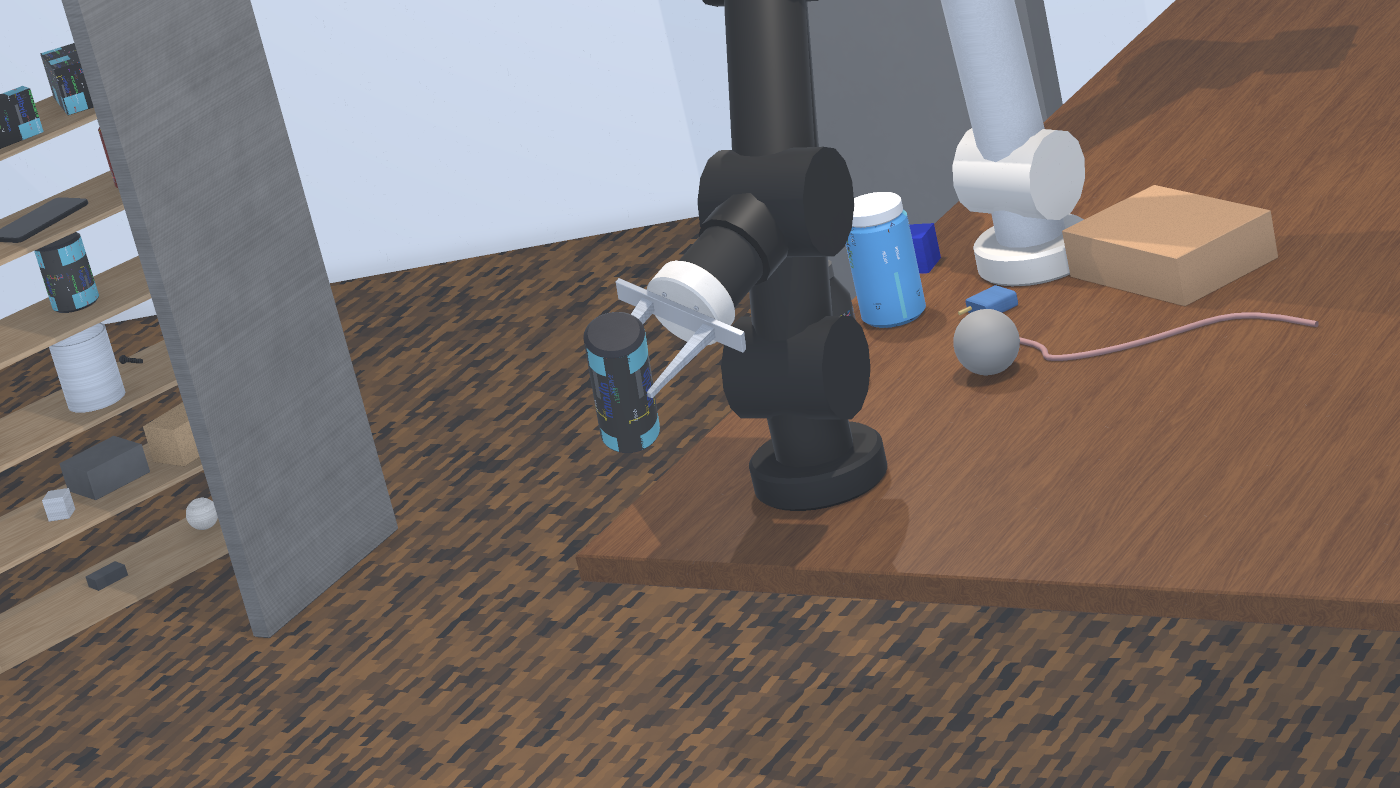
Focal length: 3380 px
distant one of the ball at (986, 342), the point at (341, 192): point at (341, 192)
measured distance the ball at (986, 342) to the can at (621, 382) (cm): 59
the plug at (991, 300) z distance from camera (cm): 355
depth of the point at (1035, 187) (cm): 356
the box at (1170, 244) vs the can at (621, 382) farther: box
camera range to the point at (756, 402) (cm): 320
